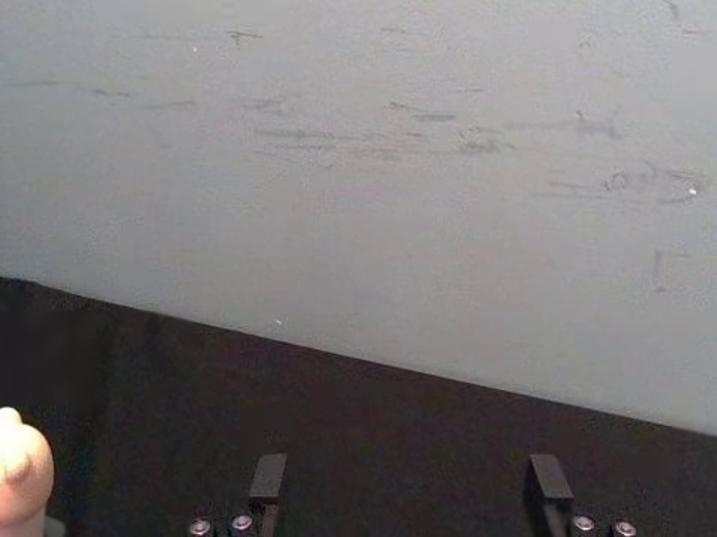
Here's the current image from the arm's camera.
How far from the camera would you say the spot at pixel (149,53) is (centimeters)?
About 40.7 centimeters from the camera.

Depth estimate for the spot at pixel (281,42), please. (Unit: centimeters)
That's 36.9 centimeters.

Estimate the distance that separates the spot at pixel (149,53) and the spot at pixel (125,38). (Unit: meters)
I get 0.020 meters.

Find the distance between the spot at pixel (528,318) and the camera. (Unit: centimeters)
Roughly 38.2 centimeters from the viewpoint.

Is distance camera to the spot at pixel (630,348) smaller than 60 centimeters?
Yep

